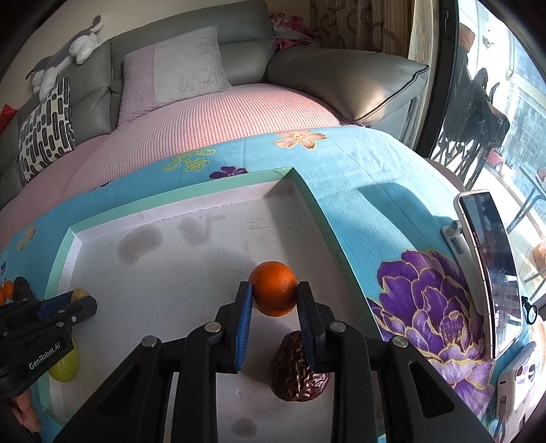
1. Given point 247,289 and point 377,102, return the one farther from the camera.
Point 377,102
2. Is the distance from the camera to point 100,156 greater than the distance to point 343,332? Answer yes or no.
Yes
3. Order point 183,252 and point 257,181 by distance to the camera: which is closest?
Point 183,252
